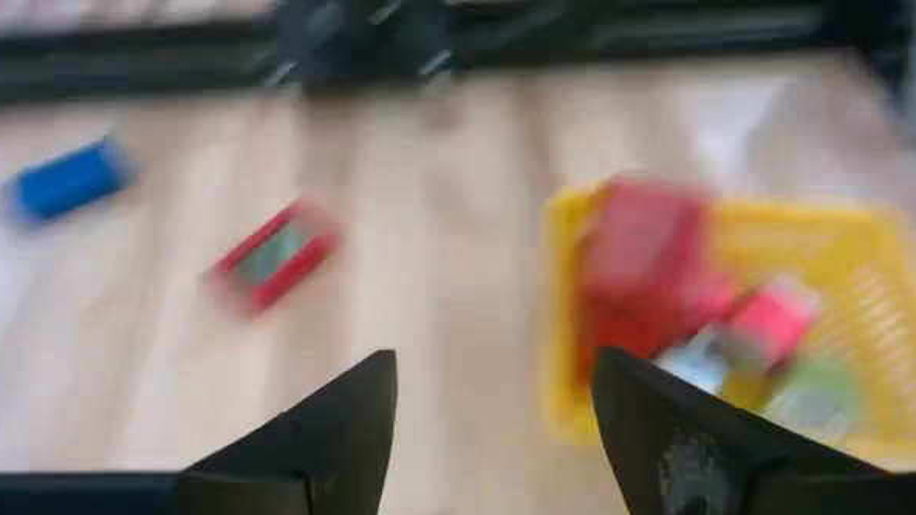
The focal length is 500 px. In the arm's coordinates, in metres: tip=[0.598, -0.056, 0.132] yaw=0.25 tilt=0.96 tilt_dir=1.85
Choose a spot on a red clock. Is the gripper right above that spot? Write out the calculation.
Red clock: pixel (276, 255)
Going straight down, the gripper lands at: (493, 502)
Offset right in the picture ≈ -0.117 m
Offset up in the picture ≈ 0.128 m
Picture right, in the arm's axes = (cos(yaw), sin(yaw)) = (cos(0.25), sin(0.25)) = (0.969, 0.247)
Picture up, in the arm's axes = (-sin(yaw), cos(yaw)) = (-0.247, 0.969)
Move = offset right × picture right + offset up × picture up = -0.117 × (0.969, 0.247) + 0.128 × (-0.247, 0.969) = (-0.145, 0.095) m
Goal = tip + move = (0.598, -0.056) + (-0.145, 0.095) = (0.453, 0.039) m
Length of the move = √((-0.145)² + 0.095²) = 0.173 m
Lined up (within 0.02 m)? 0.173 ≥ 0.02, so no
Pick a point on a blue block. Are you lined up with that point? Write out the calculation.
Blue block: pixel (87, 175)
Going straight down, the gripper lands at: (493, 502)
Offset right in the picture ≈ -0.249 m
Offset up in the picture ≈ 0.190 m
Picture right, in the arm's axes = (cos(yaw), sin(yaw)) = (cos(0.25), sin(0.25)) = (0.969, 0.247)
Picture up, in the arm's axes = (-sin(yaw), cos(yaw)) = (-0.247, 0.969)
Move = offset right × picture right + offset up × picture up = -0.249 × (0.969, 0.247) + 0.190 × (-0.247, 0.969) = (-0.288, 0.123) m
Goal = tip + move = (0.598, -0.056) + (-0.288, 0.123) = (0.310, 0.067) m
Length of the move = √((-0.288)² + 0.123²) = 0.313 m
Lined up (within 0.02 m)? 0.313 ≥ 0.02, so no
